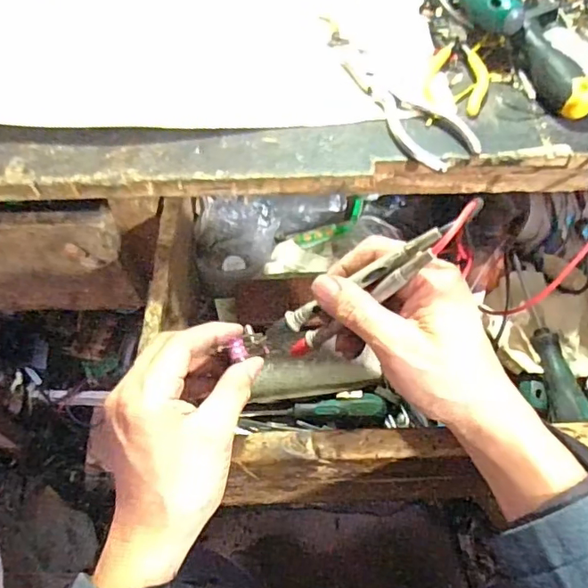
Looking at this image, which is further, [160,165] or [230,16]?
[230,16]

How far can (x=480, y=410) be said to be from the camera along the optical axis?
0.298 meters

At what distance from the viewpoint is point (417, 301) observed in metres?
0.309

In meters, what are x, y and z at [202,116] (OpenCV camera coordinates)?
(-0.072, -0.140, 0.425)

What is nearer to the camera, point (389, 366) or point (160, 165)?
point (389, 366)

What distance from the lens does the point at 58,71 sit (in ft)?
1.568

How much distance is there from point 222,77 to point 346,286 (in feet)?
0.793

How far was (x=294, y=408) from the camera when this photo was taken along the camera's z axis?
45.9 centimetres

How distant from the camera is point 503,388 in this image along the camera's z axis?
0.308 m

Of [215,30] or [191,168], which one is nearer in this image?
[191,168]

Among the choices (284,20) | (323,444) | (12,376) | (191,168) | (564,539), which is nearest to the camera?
(564,539)

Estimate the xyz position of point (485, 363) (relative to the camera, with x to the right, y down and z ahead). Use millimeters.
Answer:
(110, 40, 308)

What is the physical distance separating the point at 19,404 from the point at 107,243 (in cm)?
63.2

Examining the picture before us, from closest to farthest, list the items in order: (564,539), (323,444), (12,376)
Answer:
(564,539), (323,444), (12,376)

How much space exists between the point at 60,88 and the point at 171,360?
289 mm

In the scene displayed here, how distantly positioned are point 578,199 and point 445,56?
0.168 m

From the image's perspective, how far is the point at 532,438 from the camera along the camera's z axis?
0.299 meters

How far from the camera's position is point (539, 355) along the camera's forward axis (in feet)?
1.455

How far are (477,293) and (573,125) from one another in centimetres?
15.9

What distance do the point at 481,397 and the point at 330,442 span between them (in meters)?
0.104

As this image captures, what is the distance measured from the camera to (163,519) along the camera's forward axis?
294 millimetres

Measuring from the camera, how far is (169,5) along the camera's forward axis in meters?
0.523

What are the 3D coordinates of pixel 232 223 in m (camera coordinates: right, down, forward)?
(-0.059, -0.068, 0.515)
